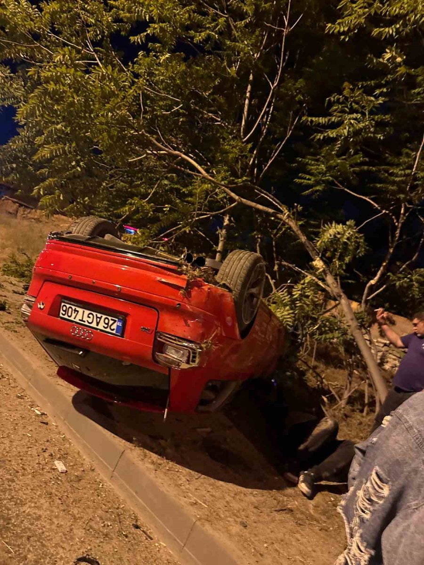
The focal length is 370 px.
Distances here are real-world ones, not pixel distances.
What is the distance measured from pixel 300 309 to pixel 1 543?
3.72 metres

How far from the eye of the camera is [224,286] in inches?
109

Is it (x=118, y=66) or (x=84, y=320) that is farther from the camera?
(x=118, y=66)

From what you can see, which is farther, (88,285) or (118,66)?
(118,66)

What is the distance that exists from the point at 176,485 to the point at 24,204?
18.7m

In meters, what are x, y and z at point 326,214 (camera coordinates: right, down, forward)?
(2.21, -1.31, 7.19)

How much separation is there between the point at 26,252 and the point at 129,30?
6172mm

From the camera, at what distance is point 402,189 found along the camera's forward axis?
5379 millimetres

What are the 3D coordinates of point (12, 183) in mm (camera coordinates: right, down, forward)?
(-9446, -4684, 17516)

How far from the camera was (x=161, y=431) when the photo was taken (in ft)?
10.2

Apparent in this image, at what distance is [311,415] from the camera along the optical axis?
368 cm

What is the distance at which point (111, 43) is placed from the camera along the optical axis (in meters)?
6.57

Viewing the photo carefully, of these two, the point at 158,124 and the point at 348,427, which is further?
the point at 158,124

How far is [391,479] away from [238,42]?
715cm

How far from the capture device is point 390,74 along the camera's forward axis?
17.2ft

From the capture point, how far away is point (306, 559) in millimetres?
2166

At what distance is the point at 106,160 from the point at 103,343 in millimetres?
5803

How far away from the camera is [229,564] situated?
1.97 metres

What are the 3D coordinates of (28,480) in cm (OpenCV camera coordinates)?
(-111, 119, 224)

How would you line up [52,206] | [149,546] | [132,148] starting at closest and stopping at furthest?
1. [149,546]
2. [132,148]
3. [52,206]

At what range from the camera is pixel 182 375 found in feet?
8.32

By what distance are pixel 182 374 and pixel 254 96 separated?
671 cm

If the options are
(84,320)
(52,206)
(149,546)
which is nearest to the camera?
(149,546)
